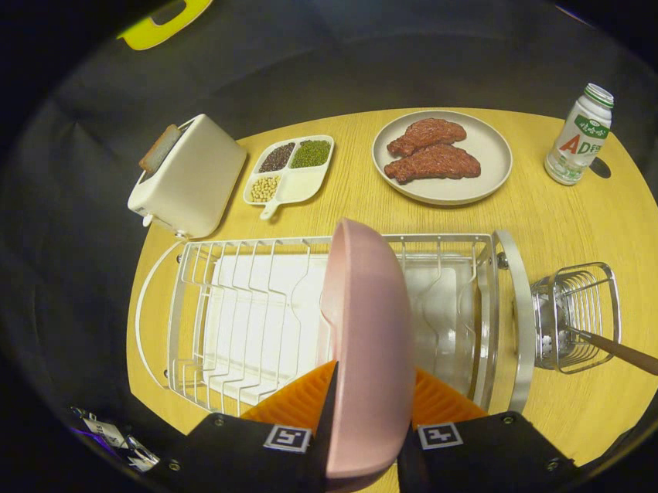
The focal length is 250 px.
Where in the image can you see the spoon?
(615, 351)

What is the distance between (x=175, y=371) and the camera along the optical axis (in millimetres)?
261

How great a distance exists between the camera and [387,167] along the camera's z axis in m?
0.335

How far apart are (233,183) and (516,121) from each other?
55.1 centimetres

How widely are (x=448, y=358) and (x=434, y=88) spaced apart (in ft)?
1.699

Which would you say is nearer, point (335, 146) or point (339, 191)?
point (339, 191)

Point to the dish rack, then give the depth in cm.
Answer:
(264, 323), 32.2 cm

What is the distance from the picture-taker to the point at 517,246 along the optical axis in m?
0.236

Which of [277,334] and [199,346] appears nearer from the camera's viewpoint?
[277,334]

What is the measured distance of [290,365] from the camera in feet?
0.933

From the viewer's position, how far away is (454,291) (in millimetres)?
245

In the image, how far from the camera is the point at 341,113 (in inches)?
18.71

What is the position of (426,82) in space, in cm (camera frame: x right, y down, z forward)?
(16.6, -36.6, 35.8)

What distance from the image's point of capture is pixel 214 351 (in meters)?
0.337

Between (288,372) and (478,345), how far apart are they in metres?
0.229

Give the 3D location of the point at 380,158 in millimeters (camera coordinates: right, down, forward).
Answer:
(73, -152, 353)

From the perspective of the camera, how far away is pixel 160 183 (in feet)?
0.987

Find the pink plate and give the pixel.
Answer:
(366,346)

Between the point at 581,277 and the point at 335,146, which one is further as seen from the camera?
the point at 335,146

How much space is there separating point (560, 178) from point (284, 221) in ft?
1.380
